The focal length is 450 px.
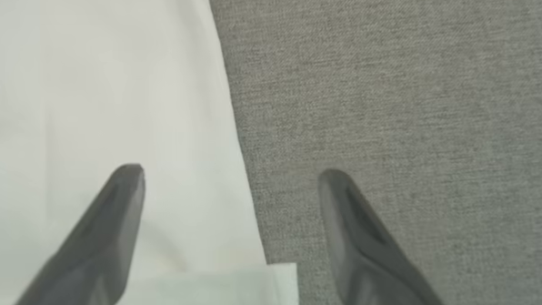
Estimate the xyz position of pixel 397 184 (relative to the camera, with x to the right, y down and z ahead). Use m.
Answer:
(0.043, 0.011, 0.161)

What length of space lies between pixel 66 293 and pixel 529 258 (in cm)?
14.5

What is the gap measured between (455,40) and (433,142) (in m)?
0.04

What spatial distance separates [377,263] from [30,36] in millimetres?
154

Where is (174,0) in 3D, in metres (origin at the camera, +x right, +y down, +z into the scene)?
(-0.036, -0.058, 0.167)

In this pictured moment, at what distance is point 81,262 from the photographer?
0.08m

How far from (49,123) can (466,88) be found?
0.496 feet

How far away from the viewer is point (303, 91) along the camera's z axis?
0.17 m

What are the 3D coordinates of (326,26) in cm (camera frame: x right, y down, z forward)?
(2.1, -4.8, 17.3)

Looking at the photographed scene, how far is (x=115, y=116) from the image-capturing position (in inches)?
6.31

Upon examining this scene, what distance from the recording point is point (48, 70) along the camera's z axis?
16.3cm

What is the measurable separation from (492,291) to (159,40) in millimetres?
142

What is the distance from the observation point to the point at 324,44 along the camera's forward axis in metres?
0.17

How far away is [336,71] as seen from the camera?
0.556 ft

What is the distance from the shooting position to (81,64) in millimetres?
163

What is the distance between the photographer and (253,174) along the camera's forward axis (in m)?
0.16

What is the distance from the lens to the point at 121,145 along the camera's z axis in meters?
0.16

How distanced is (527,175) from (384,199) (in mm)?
47
